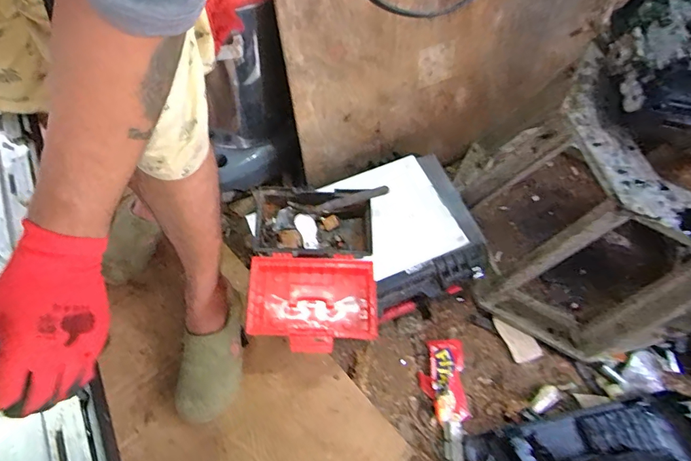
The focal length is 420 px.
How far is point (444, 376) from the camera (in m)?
0.76
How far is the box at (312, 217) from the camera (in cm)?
73.4
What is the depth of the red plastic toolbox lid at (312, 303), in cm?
66.9
